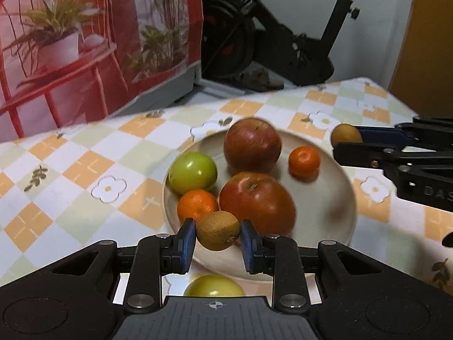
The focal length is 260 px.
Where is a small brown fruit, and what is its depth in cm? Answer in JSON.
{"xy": [218, 228], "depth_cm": 15.2}
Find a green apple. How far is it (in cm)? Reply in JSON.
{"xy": [191, 171], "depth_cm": 24.1}
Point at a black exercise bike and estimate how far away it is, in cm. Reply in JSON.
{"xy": [232, 41], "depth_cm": 119.1}
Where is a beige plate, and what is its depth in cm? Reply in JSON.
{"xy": [324, 202], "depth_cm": 26.1}
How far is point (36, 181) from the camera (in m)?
0.286
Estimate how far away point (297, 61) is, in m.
1.100
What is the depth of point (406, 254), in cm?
20.7
